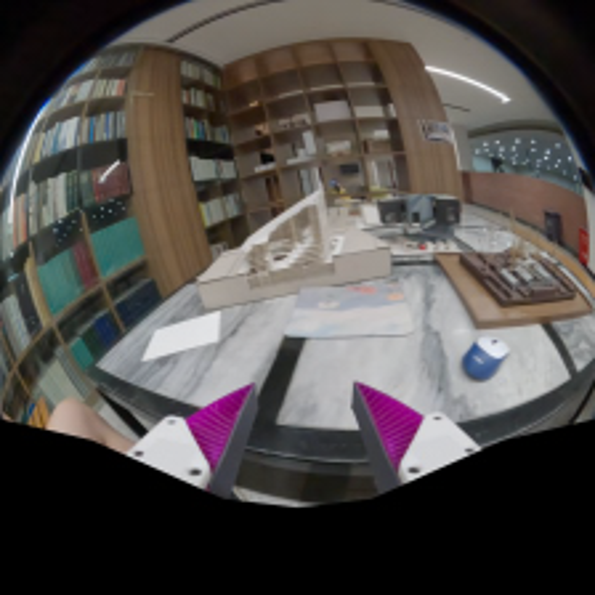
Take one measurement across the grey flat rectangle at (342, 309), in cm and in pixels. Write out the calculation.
Real size ≈ 25.9 cm
Opposite edges: (292, 311), (406, 307)
Apparent size = √((406 - 292)² + (311 - 307)²) = 114 px
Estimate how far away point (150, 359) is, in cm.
44.4
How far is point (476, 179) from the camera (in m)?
4.320
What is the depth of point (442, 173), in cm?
210.4
